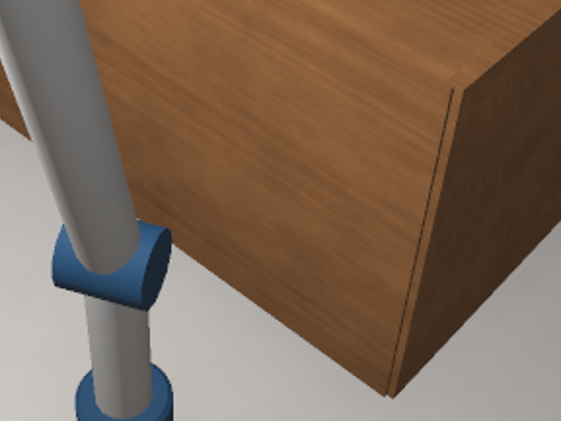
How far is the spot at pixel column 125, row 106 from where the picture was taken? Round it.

It's roughly 89 centimeters from the lens.

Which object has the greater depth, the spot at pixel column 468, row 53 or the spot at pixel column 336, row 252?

The spot at pixel column 336, row 252 is deeper.

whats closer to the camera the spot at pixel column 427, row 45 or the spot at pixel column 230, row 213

The spot at pixel column 427, row 45 is closer.

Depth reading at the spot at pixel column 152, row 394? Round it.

That's 81 centimeters.

